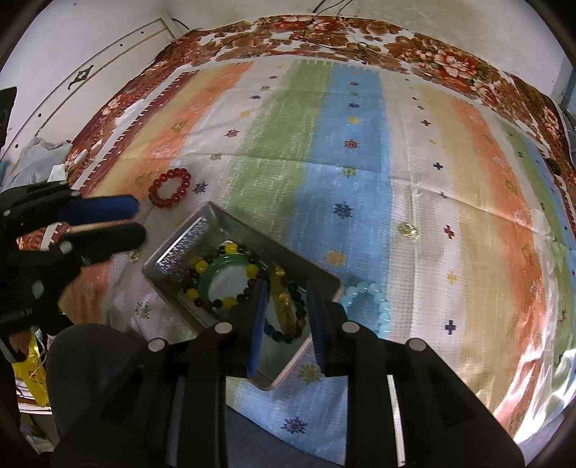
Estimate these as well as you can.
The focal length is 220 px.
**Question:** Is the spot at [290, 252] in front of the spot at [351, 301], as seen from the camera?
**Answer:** Yes.

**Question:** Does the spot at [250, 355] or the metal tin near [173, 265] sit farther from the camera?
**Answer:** The metal tin near [173, 265].

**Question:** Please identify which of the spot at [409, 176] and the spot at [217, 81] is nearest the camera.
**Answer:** The spot at [409, 176].

